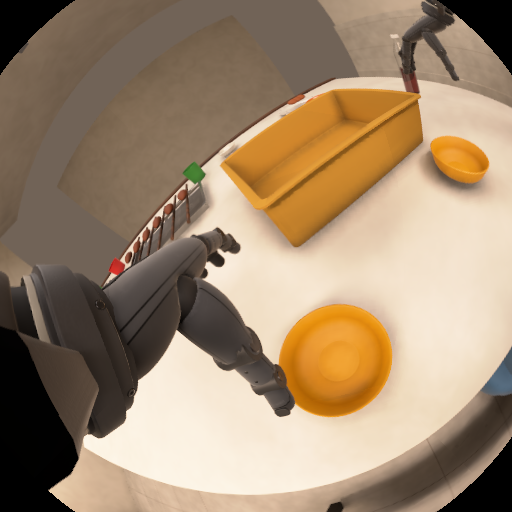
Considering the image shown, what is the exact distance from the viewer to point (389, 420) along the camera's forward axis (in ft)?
0.420

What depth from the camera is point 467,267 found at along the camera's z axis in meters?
0.150

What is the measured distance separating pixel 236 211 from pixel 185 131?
15.906 feet

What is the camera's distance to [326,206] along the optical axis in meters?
0.314

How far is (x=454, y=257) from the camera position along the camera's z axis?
0.171m

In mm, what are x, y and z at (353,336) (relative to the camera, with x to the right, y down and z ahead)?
(130, 107, 213)

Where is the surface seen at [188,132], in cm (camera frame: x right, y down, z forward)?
(-173.9, -318.1, 393.4)

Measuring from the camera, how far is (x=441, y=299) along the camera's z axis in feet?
0.540

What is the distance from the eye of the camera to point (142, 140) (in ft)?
11.778

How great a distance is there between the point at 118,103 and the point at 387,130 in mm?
5624

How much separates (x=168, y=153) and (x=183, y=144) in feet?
1.511

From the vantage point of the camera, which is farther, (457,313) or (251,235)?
(251,235)

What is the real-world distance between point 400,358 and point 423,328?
0.050 m

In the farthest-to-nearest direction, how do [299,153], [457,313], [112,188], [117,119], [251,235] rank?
[112,188] > [117,119] > [299,153] > [251,235] > [457,313]

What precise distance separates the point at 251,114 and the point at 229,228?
519.4 cm

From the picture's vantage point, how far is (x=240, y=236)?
0.483 metres

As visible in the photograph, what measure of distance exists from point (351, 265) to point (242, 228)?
0.993 feet

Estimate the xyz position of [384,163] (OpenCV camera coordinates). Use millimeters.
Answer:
(262, -189, 291)

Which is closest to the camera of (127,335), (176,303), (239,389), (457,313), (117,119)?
(127,335)

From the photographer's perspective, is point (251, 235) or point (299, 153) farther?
point (299, 153)

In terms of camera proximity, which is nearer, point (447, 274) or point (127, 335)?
point (127, 335)

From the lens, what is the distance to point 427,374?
5.19 inches

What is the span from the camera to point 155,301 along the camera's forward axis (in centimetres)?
6.1
